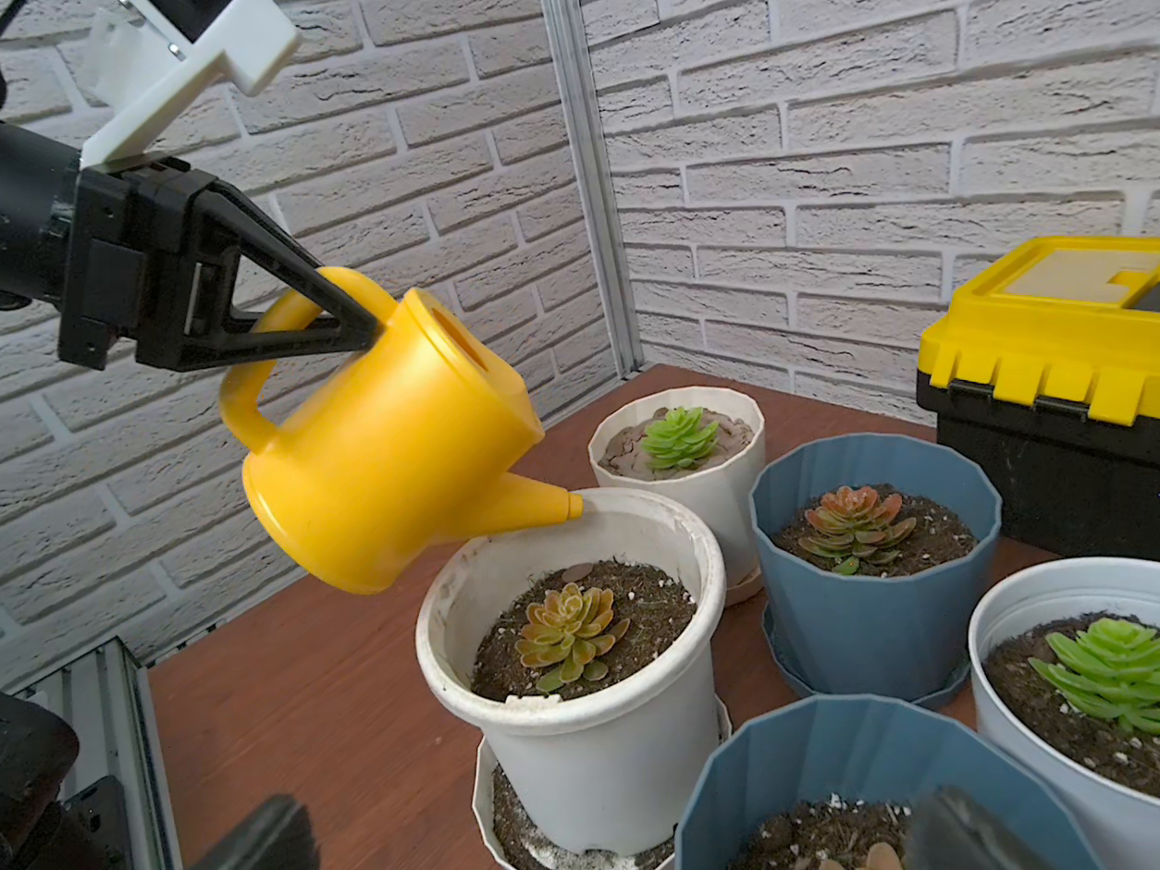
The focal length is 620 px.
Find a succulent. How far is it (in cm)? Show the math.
Location: (1124, 670)
Opposite edges: (1117, 720), (1156, 632)
Apparent size = sqrt((1156 - 1117)**2 + (720 - 632)**2) = 96 px
Actual size ~ 4.0 cm
Depth = focal length * actual size / apparent size = 620 * 4.0 / 96 = 25.8 cm
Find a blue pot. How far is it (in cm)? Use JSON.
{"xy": [878, 635], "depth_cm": 33.7}
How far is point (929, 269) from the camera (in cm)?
61.3
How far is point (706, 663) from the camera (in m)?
0.322
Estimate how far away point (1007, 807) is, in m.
0.229
